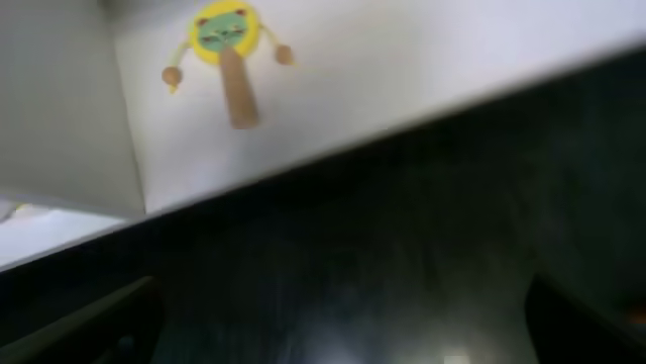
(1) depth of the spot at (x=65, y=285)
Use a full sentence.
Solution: From the lens, the spot at (x=65, y=285) is about 30.7 cm away.
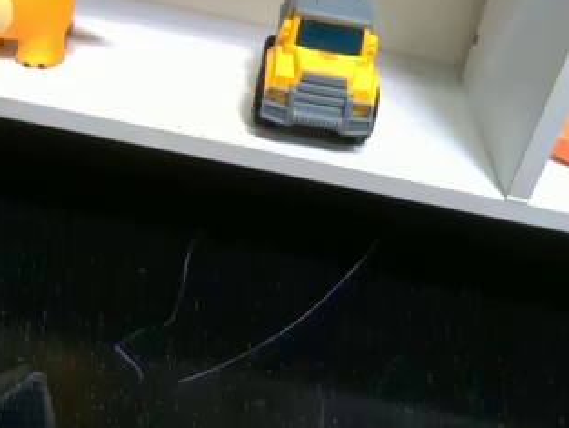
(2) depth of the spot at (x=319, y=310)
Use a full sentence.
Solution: From the lens, the spot at (x=319, y=310) is about 34.6 cm away.
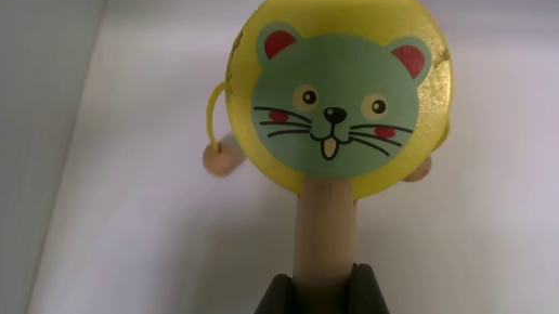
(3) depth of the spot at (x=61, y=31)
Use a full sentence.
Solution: From the lens, the spot at (x=61, y=31) is about 14.1 cm away.
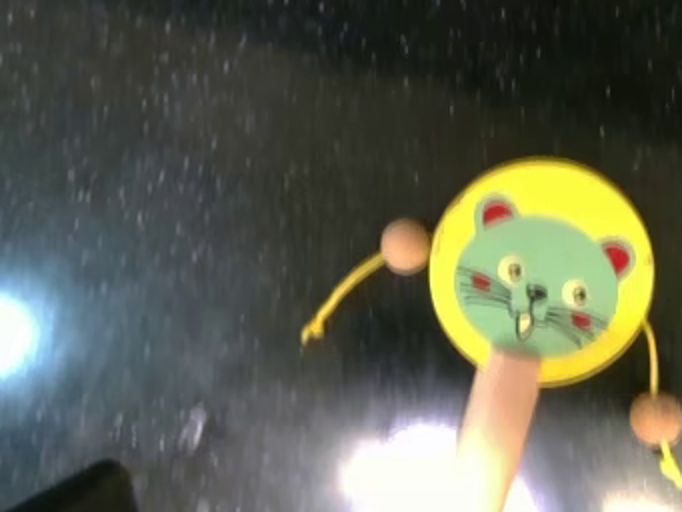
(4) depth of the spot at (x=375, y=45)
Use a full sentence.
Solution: From the lens, the spot at (x=375, y=45) is about 15.8 cm away.
